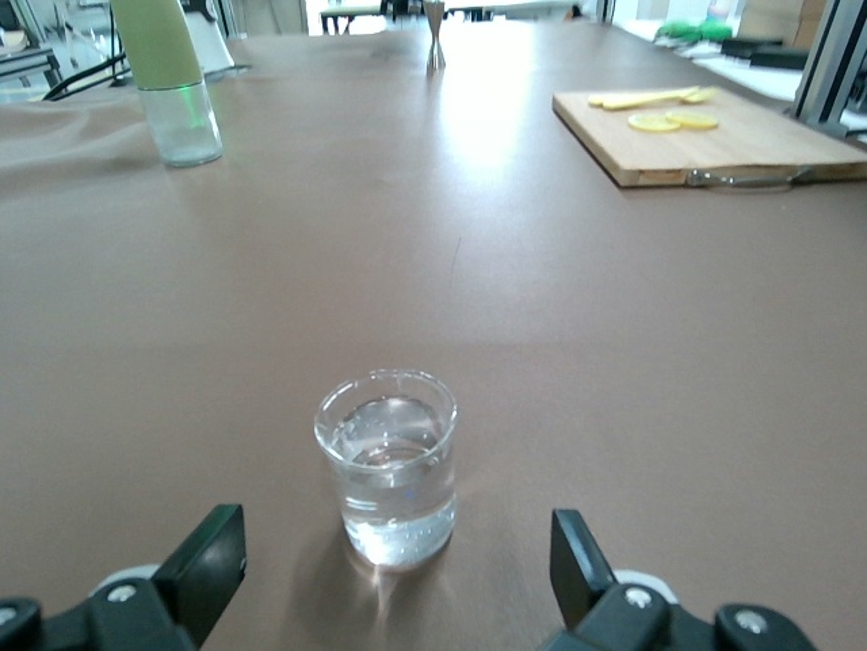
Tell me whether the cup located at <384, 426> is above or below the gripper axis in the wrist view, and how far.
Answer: up: 0.7 inches
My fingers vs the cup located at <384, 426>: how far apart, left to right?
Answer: left: 0.3 inches
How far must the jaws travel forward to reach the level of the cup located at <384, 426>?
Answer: ~1.4 inches
